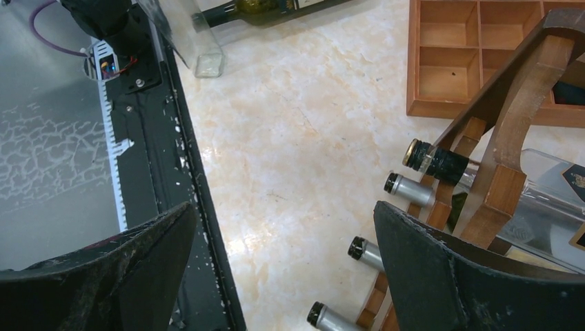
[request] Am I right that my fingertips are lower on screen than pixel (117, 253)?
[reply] No.
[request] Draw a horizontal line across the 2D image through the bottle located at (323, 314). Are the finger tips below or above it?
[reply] The finger tips appear above the bottle located at (323, 314) in the 2D image.
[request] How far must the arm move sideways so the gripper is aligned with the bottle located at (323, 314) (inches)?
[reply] The left/right displacement of the bottle located at (323, 314) relative to the tool tip is 1.6in to the right.
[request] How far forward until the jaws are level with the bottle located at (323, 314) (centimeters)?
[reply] The forward distance from the fingertips along the tool axis to the bottle located at (323, 314) is 1.4cm.
